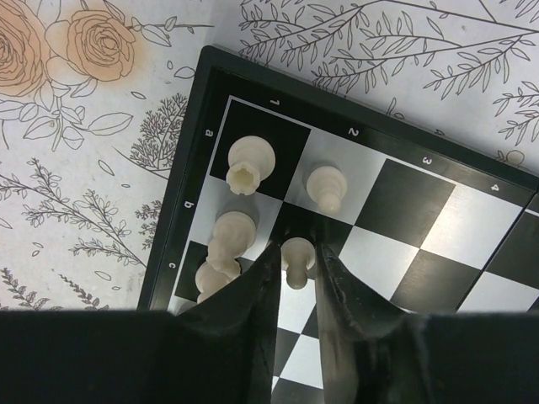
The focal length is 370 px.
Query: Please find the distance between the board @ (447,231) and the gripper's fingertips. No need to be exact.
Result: Around 6 cm, I'd say.
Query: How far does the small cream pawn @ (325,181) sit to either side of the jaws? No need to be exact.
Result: 1 cm to the right or so.
